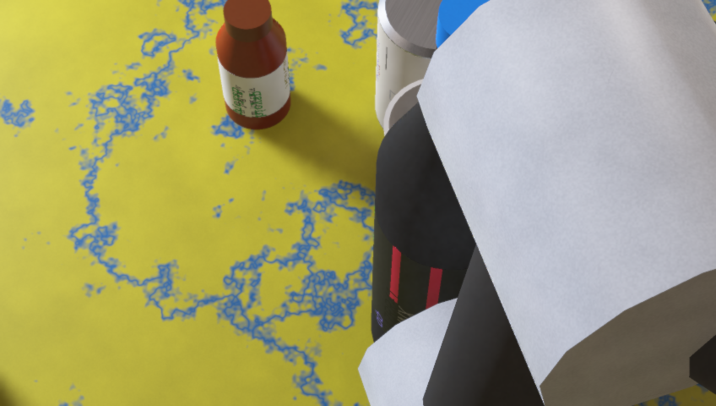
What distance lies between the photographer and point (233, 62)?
752 mm

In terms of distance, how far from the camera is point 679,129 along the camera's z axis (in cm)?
28.9

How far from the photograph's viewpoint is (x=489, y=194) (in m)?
0.311

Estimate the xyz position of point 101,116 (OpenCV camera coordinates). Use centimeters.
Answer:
(-17.6, -5.9, 81.7)

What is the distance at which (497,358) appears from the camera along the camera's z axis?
0.370 meters

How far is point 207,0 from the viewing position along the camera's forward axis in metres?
0.869

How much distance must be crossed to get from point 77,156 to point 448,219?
34.0 centimetres

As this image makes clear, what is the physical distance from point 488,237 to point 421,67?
16.32 inches

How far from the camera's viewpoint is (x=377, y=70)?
0.770 m

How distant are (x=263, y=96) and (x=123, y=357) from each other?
190mm

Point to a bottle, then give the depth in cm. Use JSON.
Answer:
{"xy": [253, 64], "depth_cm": 75.1}

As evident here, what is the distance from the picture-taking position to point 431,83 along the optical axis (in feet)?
1.100

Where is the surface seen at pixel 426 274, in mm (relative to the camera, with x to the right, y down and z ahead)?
(35, 36, 598)

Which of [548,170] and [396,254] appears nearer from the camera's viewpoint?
[548,170]

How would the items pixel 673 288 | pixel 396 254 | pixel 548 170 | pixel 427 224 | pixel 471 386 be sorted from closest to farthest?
pixel 673 288 < pixel 548 170 < pixel 471 386 < pixel 427 224 < pixel 396 254

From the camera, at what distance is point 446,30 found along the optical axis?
474 mm

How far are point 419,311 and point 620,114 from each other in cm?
35.7

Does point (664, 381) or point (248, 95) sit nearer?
point (664, 381)
